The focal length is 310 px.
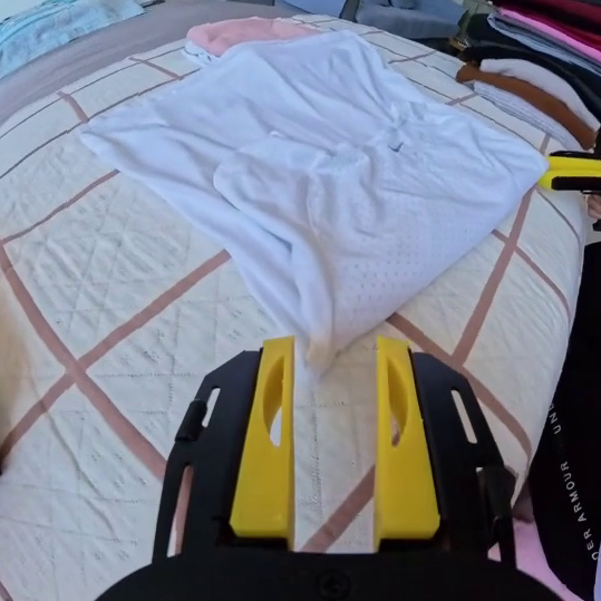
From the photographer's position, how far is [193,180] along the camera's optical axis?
1.166 ft

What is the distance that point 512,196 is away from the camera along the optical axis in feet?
1.30

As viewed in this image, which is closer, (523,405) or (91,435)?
(91,435)

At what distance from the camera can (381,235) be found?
32.6 centimetres

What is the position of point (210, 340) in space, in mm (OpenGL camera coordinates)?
(-73, -31, -247)

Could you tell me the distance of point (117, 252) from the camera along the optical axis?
292 millimetres

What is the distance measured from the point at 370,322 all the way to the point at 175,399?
0.567 ft

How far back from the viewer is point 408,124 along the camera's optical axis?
0.49 m

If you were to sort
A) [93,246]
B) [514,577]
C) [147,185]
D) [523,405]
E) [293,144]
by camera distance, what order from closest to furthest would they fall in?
[514,577] → [523,405] → [93,246] → [147,185] → [293,144]

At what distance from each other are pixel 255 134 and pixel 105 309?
313mm

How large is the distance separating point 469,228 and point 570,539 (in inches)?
20.32

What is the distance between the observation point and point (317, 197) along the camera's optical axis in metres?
0.35

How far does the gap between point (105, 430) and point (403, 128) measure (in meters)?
0.57

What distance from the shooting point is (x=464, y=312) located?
28.8 centimetres

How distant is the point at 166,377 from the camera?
227mm

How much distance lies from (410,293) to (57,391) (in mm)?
332

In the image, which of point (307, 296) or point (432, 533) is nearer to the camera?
point (432, 533)

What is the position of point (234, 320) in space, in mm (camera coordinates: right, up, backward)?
(-55, -16, -259)

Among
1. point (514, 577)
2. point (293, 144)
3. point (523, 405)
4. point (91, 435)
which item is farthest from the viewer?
point (293, 144)

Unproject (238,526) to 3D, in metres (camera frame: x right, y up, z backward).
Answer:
(-0.015, -0.049, -0.057)

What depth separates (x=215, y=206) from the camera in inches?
13.08

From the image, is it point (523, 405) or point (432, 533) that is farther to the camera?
point (523, 405)
